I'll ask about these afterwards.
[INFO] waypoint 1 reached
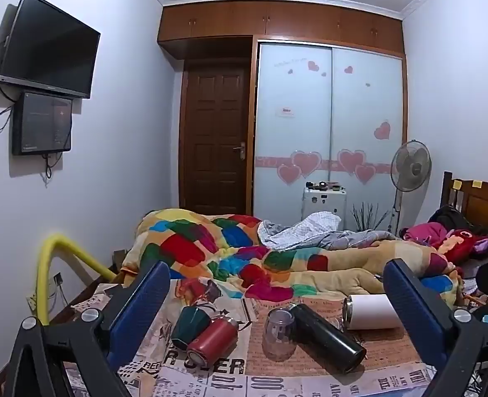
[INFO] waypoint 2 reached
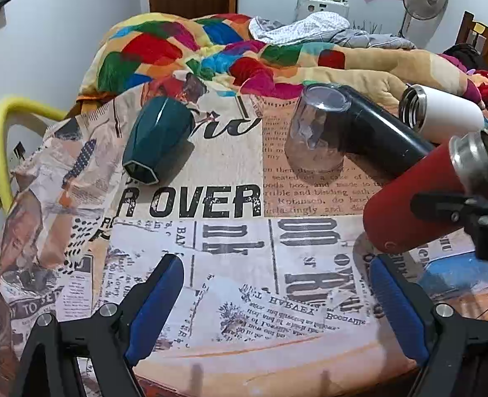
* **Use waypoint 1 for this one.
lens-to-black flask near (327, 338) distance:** 42.2 centimeters
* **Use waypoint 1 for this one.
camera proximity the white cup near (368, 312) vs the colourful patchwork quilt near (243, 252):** The white cup
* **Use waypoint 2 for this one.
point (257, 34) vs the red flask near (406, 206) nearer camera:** The red flask near (406, 206)
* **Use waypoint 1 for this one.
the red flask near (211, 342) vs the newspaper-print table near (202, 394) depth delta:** 8.4 centimeters
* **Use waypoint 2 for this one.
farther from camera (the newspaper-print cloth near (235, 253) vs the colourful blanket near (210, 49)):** The colourful blanket
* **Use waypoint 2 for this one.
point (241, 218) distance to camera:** 25.6 centimeters
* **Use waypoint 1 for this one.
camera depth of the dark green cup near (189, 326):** 47.4 centimeters
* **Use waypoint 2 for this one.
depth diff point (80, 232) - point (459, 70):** -16.0 centimeters
